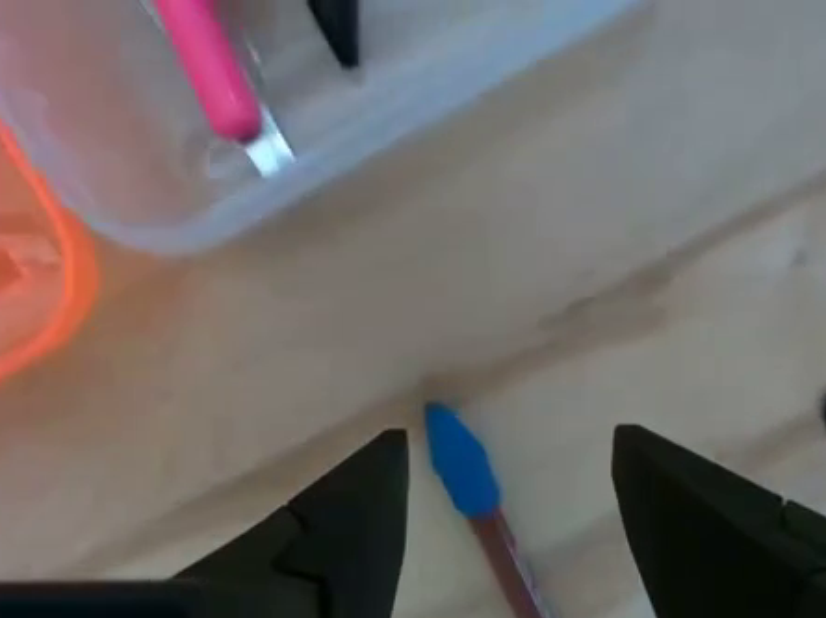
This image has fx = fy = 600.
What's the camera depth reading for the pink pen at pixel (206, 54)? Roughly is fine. 4 inches
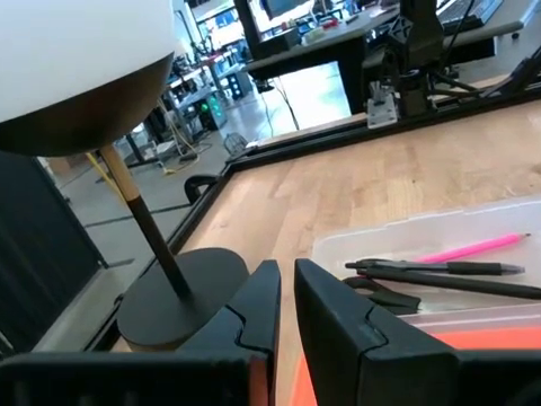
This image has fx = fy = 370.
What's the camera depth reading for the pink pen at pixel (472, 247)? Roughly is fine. 13 inches
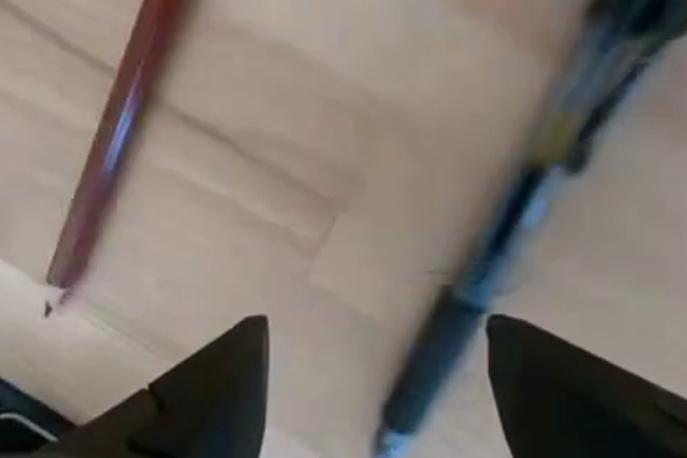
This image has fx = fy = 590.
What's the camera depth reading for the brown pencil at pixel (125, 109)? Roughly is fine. 5 inches
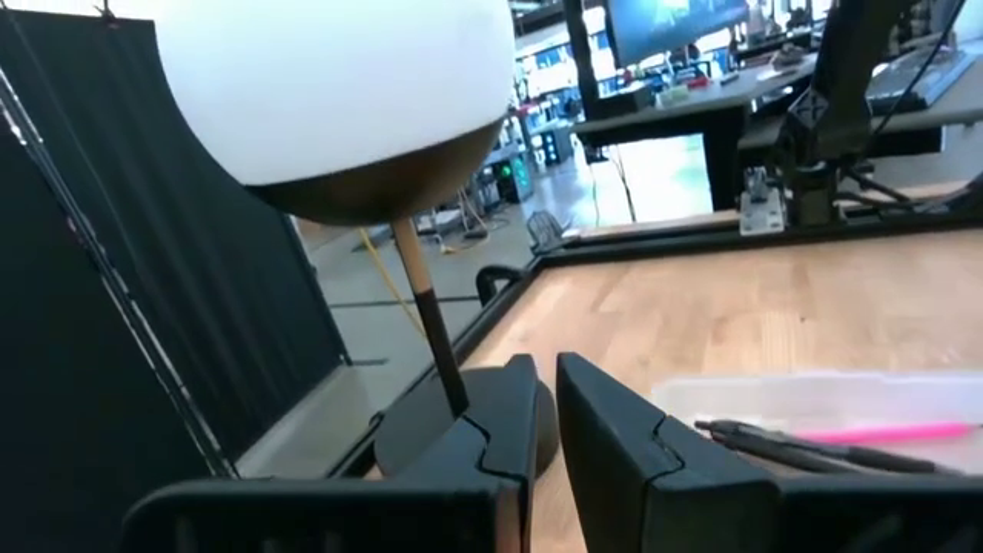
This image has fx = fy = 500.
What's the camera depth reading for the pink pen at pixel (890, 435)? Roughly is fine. 12 inches
